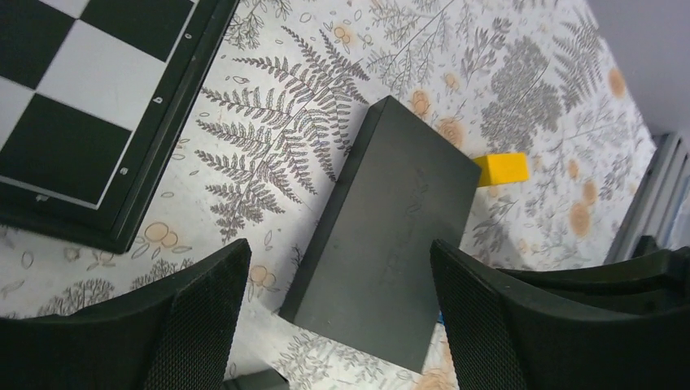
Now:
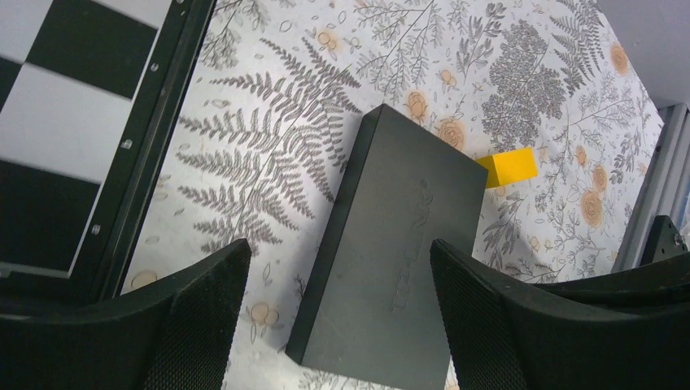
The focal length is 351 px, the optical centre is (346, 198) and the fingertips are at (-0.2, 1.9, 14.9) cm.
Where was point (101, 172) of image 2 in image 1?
[133, 121]
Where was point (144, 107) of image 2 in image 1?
[176, 70]
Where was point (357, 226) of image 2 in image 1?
[355, 203]
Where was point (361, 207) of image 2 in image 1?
[360, 186]
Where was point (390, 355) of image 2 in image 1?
[376, 326]
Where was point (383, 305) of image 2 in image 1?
[373, 279]
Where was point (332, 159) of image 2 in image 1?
[337, 143]
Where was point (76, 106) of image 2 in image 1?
[117, 61]
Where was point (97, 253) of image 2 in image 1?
[122, 194]
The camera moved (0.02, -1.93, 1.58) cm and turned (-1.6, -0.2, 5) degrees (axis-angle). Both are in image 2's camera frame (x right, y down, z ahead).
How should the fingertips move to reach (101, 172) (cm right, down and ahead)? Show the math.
In image 1: (133, 121)
Lens distortion: small
With the camera's turn undone = (133, 121) rotated by (1.6, 0.2, -5) degrees = (127, 130)
Shift in y = 130 - 172 = -42 px
Pixels from centre = 130 - 198 = -68 px
Depth = (focal length * move down - pixels from centre * move ahead) / shift = (351 * (-1.93) - (-68) * 1.58) / (-42) = (-677.43 - (-107.44)) / (-42) = -569.99 / (-42) = 13.6 cm
Right of the camera = (x - centre x) * depth / focal length = (101 - 346) * 13.6 / 351 = -9.5 cm
Down from the camera = (y - centre y) * depth / focal length = (172 - 198) * 13.6 / 351 = -1.0 cm
Offset = (right, down, depth) - fingertips = (-9.5, -1.0, 13.6) - (-0.2, 1.9, 14.9) = (-9.3, -2.9, -1.3) cm
Is that point where the fingertips would close? no
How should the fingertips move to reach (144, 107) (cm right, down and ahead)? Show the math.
In image 1: (176, 70)
Lens distortion: small
With the camera's turn undone = (176, 70) rotated by (1.6, 0.2, -5) degrees = (165, 74)
Shift in y = 74 - 107 = -33 px
Pixels from centre = 74 - 198 = -124 px
Depth = (focal length * move down - pixels from centre * move ahead) / shift = (351 * (-1.93) - (-124) * 1.58) / (-33) = (-677.43 - (-195.92)) / (-33) = -481.51 / (-33) = 14.6 cm
Right of the camera = (x - centre x) * depth / focal length = (144 - 346) * 14.6 / 351 = -8.4 cm
Down from the camera = (y - centre y) * depth / focal length = (107 - 198) * 14.6 / 351 = -3.8 cm
Offset = (right, down, depth) - fingertips = (-8.4, -3.8, 14.6) - (-0.2, 1.9, 14.9) = (-8.2, -5.7, -0.3) cm
Is that point where the fingertips would close? no
